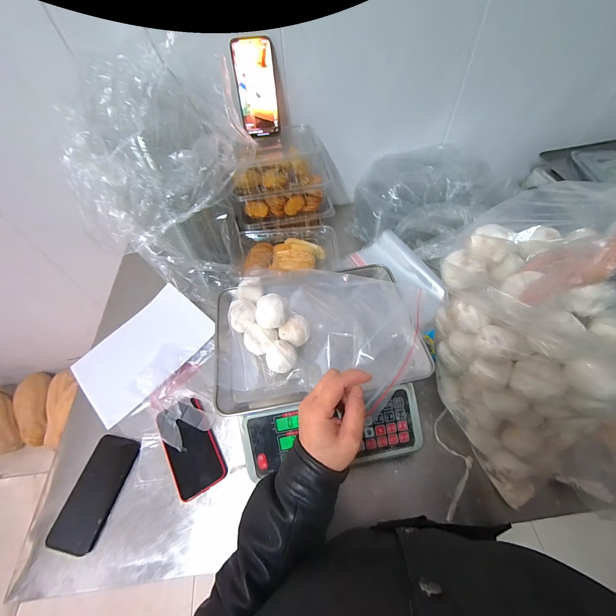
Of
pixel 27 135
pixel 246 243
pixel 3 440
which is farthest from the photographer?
pixel 3 440

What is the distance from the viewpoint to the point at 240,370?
44.6 cm

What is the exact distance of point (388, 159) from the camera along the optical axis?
743mm

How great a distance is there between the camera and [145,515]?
0.452m

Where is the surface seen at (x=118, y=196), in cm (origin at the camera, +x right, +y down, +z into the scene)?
(-31.9, -18.7, 48.6)

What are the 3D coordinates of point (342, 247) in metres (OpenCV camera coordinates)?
(0.094, -0.165, 0.789)

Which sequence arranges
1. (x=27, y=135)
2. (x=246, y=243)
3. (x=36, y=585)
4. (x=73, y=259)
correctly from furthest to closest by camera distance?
1. (x=73, y=259)
2. (x=27, y=135)
3. (x=246, y=243)
4. (x=36, y=585)

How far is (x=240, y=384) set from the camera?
439 millimetres

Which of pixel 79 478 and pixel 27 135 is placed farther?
pixel 27 135

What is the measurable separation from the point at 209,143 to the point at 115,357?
18.07 inches

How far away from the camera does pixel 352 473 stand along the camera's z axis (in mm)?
470

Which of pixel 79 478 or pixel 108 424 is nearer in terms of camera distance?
pixel 79 478

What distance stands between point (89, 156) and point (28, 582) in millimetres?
635

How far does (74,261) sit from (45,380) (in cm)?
68.7

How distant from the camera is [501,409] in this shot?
1.262 feet

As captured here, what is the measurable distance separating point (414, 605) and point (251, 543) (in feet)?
0.495

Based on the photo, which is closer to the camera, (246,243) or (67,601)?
(246,243)

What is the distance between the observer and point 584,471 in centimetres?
45.4

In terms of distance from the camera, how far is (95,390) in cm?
56.9

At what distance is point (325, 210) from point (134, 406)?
605 millimetres

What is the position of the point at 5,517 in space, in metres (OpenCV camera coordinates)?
(-1.195, 0.828, 1.143)

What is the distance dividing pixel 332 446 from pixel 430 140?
0.791m

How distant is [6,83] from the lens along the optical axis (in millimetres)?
743
